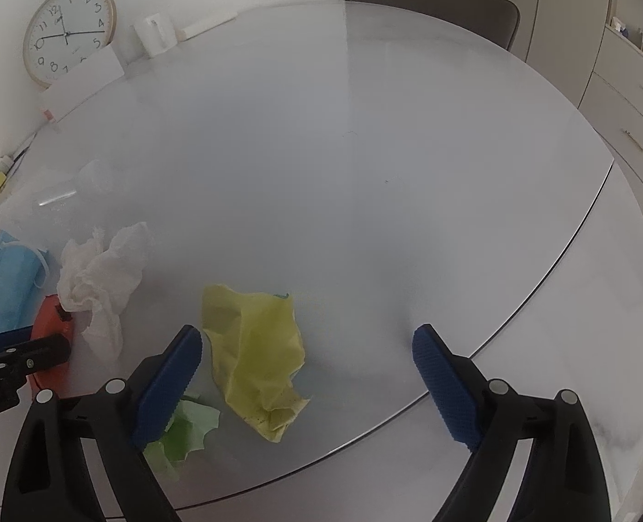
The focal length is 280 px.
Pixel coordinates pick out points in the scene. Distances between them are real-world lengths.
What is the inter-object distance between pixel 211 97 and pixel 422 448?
0.331m

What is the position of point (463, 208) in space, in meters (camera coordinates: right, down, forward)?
(0.085, -0.030, 0.153)

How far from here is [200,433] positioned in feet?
0.327

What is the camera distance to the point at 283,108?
8.50 inches

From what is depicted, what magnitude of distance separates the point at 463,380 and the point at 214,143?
8.75 inches

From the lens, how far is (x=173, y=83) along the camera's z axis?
28.6cm

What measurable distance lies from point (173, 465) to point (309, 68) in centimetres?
35.1

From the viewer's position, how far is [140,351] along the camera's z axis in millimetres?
126

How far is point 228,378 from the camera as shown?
9.9cm

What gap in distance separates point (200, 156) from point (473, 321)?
21.4 cm

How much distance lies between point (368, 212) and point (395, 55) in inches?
9.80

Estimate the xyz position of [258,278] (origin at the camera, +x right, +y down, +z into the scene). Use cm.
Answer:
(-3.2, 0.9, 14.2)

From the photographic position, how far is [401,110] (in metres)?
0.204

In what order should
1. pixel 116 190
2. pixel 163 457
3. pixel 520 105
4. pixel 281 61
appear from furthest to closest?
pixel 281 61 → pixel 520 105 → pixel 116 190 → pixel 163 457

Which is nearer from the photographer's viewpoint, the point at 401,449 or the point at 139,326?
the point at 401,449

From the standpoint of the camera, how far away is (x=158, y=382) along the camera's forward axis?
7.1 cm

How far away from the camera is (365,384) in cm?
11.4

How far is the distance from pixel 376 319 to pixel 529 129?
23.4 cm

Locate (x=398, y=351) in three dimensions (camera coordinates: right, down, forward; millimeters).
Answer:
(35, 40, 120)

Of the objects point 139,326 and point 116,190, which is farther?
point 116,190

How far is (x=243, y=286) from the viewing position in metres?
0.140

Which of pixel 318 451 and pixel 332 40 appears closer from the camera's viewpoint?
pixel 318 451

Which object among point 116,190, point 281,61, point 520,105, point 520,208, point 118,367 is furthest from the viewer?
point 281,61
